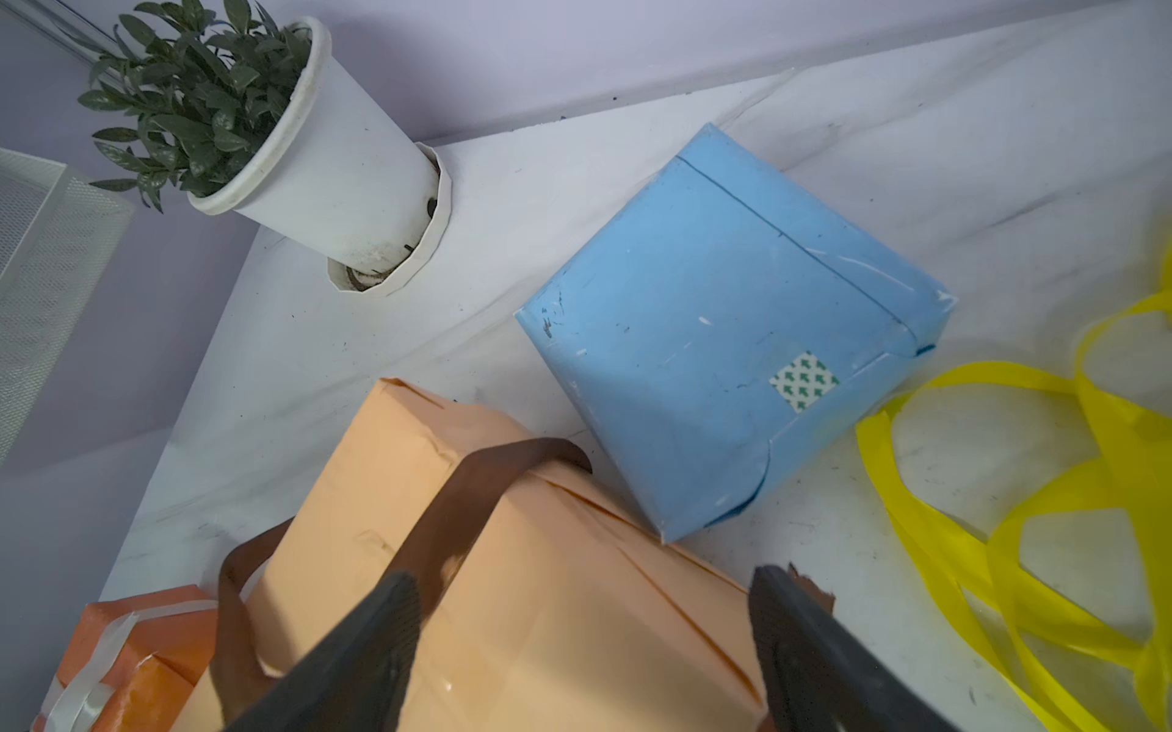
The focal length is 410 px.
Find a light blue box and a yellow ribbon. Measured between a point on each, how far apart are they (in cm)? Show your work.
Light blue box: pixel (729, 330), depth ≈ 17.1 cm
Yellow ribbon: pixel (1015, 538), depth ≈ 16.9 cm
Gap across the image ≈ 14.2 cm
Depth gap = 17.1 − 16.9 = 0.2 cm
Straight-line distance = √(gap across the image² + depth gap²) = √(14.2² + 0.2²) = 14.2 cm
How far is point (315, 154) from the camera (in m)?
0.30
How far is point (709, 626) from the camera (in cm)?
11.1
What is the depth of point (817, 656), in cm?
7.0
